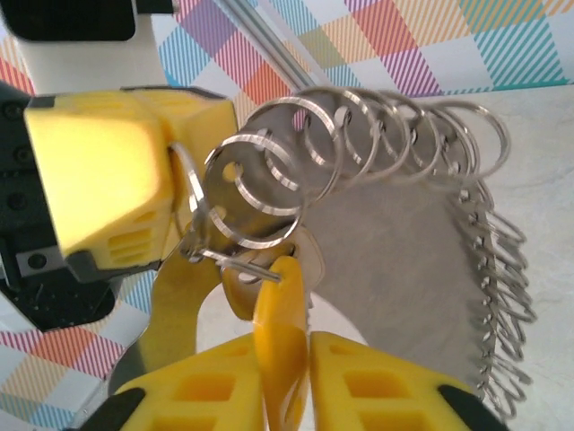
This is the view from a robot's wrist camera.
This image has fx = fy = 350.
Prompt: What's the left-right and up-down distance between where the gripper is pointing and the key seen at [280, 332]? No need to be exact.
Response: Left: 0 cm; up: 2 cm.

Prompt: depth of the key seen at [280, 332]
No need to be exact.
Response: 7 cm.

